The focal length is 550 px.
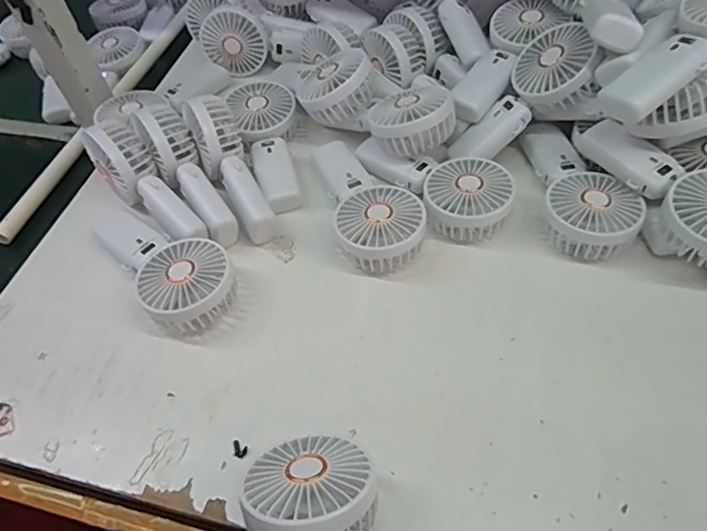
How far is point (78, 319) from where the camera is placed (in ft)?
1.728

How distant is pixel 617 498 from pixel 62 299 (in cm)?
51.9

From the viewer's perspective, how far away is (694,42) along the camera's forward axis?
45.9 centimetres

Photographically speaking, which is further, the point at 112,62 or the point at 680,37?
the point at 112,62

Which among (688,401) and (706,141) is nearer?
(688,401)

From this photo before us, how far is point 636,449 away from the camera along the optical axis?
1.354 ft

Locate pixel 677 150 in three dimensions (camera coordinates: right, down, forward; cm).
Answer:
(32.1, -11.4, 54.3)

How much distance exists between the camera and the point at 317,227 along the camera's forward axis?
1.856 feet

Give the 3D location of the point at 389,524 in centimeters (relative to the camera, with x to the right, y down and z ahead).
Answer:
(2.6, 18.6, 39.3)

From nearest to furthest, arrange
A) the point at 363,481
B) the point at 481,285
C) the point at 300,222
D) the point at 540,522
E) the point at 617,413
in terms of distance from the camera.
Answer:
1. the point at 363,481
2. the point at 540,522
3. the point at 617,413
4. the point at 481,285
5. the point at 300,222

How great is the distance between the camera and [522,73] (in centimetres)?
57.4

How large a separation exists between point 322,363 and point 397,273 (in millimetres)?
117

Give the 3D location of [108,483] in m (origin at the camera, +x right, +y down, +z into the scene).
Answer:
(-0.192, 0.170, 0.427)

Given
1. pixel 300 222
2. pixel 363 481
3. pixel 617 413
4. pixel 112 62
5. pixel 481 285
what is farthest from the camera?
pixel 112 62

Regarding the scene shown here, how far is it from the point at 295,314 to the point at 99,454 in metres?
0.197

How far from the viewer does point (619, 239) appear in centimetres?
48.9

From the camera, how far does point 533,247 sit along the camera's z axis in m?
0.530

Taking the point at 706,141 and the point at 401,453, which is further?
the point at 706,141

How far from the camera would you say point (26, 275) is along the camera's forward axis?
1.860 feet

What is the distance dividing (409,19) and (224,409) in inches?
19.14

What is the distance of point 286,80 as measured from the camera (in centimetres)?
70.8

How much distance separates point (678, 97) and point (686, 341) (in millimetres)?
210

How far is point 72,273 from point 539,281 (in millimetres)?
465
